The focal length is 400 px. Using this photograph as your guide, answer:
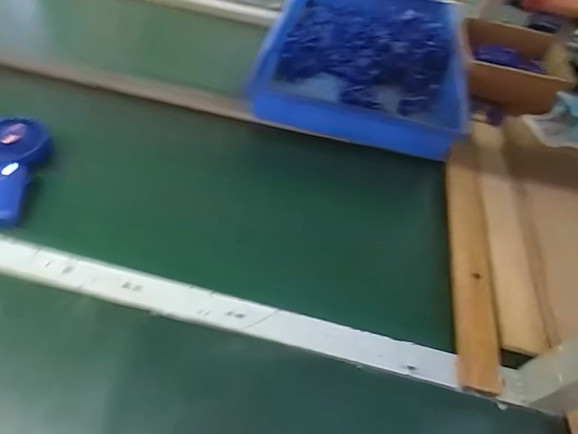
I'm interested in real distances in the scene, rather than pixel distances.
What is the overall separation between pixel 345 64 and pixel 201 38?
3.520 ft

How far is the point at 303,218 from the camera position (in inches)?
24.70

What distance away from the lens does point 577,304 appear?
53.5 centimetres

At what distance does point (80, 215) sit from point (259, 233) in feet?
0.922

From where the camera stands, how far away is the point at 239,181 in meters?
0.669

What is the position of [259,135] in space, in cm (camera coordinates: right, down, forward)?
(-5.0, -13.8, 67.2)

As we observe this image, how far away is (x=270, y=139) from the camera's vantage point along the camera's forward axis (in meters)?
0.669

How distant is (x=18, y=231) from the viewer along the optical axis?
0.544 meters

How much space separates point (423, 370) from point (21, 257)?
49.7 cm

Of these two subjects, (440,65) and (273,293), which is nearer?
(273,293)

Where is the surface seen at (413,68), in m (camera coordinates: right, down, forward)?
(0.252, -0.301, 0.823)

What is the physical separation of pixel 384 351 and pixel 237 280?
0.261 meters

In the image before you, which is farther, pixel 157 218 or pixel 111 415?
pixel 157 218

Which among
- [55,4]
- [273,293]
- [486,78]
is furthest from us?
[55,4]

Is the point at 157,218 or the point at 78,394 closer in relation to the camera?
the point at 78,394

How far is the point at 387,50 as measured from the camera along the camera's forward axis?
855 millimetres

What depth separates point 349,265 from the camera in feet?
1.849

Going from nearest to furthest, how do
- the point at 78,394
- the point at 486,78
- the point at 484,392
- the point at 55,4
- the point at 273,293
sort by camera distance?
the point at 78,394
the point at 484,392
the point at 273,293
the point at 486,78
the point at 55,4

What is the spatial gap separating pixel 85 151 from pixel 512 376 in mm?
665

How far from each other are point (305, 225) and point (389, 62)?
42.9cm

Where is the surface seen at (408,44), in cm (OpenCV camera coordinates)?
(25.5, -37.0, 87.1)

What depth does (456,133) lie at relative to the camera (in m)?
0.686

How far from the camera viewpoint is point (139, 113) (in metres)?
0.648
